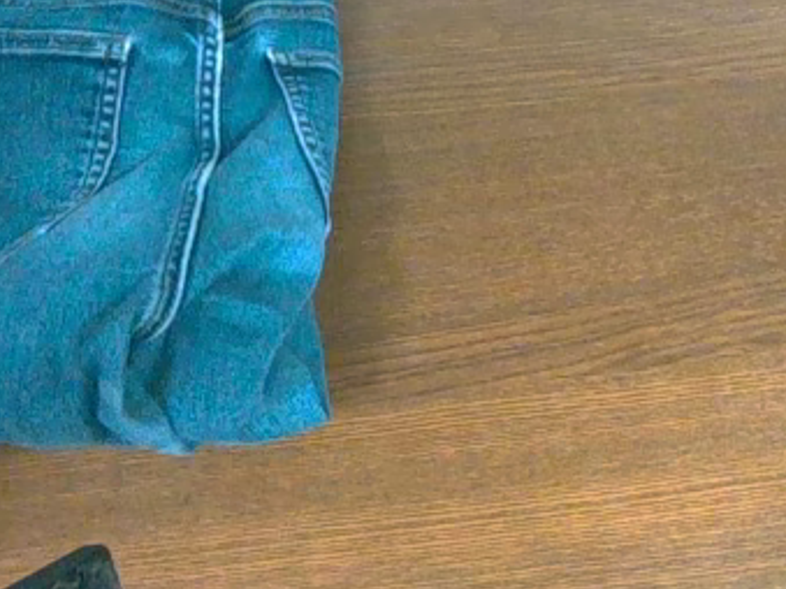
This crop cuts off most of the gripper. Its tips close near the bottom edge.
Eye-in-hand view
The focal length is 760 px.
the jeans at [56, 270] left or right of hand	left
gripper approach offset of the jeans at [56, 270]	0.212 metres
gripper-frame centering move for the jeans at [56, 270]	left 0.178 metres and down 0.045 metres
